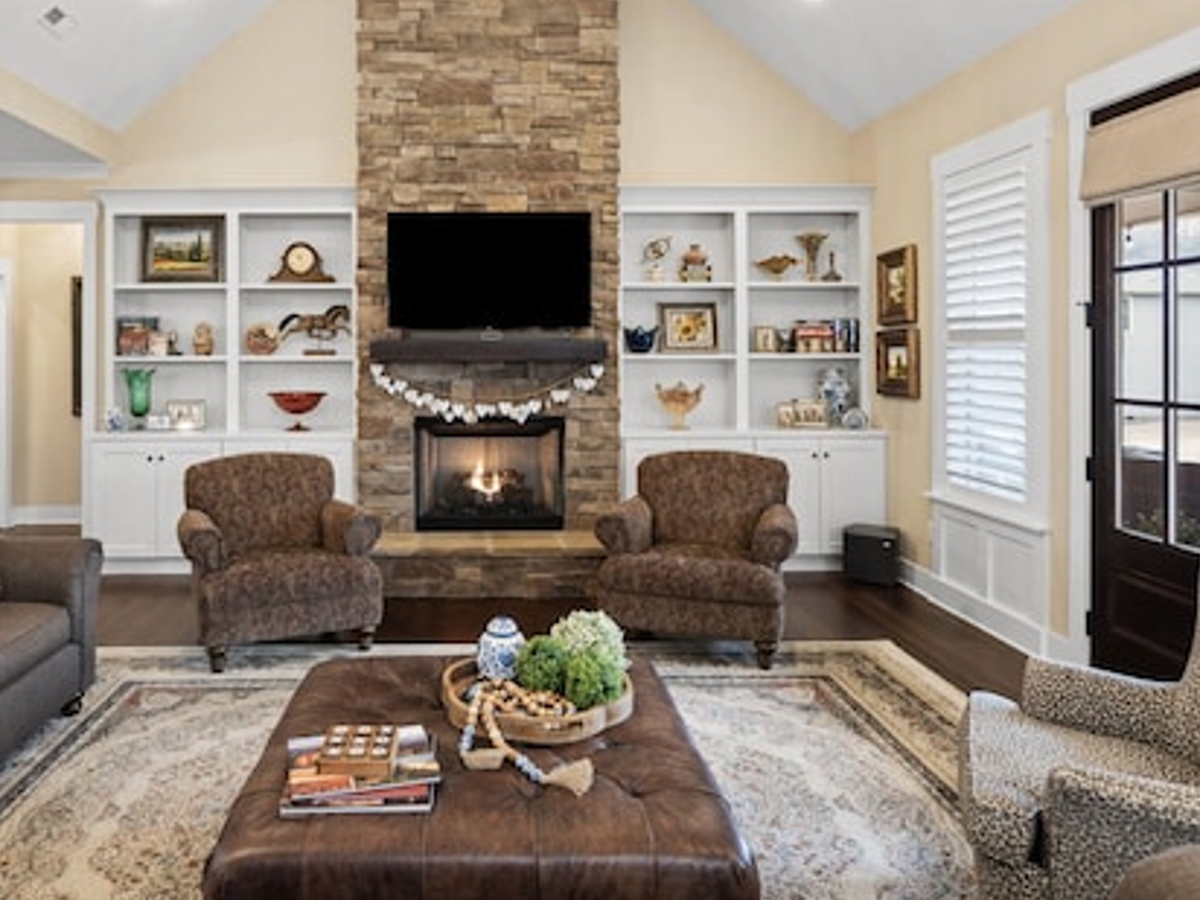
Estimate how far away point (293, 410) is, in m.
6.205
